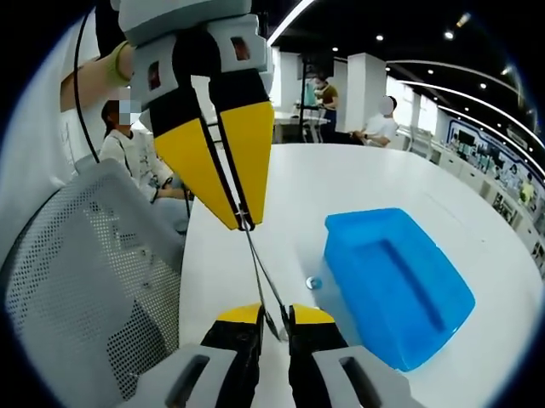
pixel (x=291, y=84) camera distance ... 344 cm
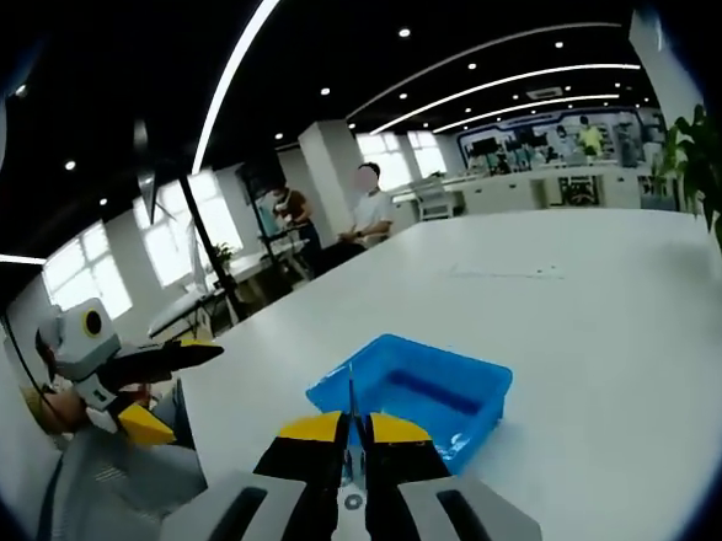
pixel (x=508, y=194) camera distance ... 214 cm
